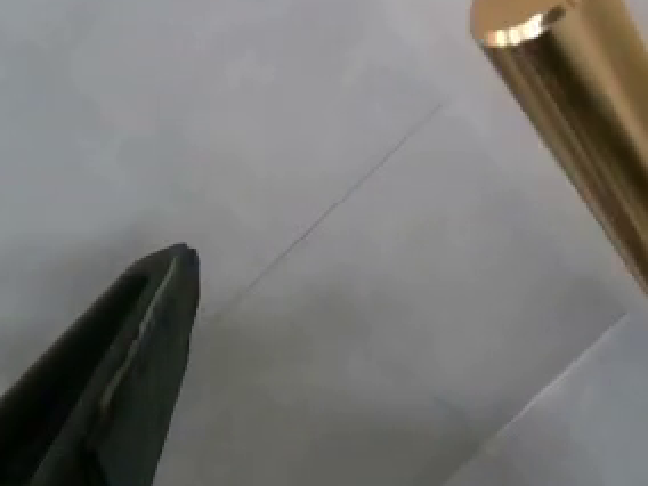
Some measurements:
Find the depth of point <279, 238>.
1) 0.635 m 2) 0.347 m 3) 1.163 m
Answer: 1) 0.635 m
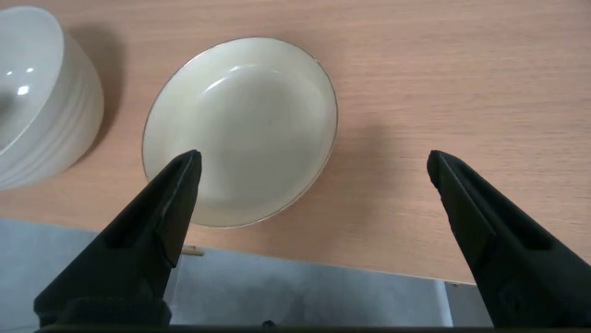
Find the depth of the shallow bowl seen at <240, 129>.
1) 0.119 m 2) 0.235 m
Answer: 2) 0.235 m
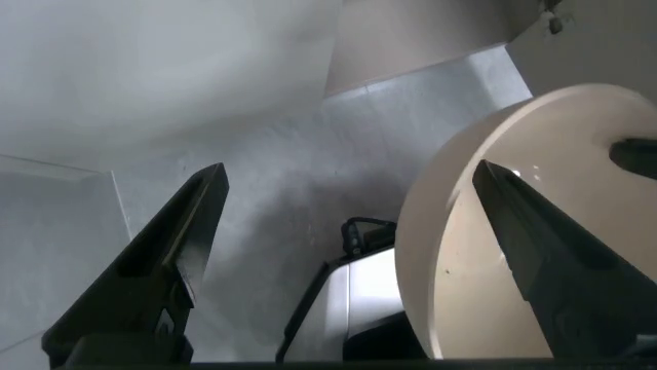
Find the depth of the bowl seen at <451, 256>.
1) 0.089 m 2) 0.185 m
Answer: 2) 0.185 m
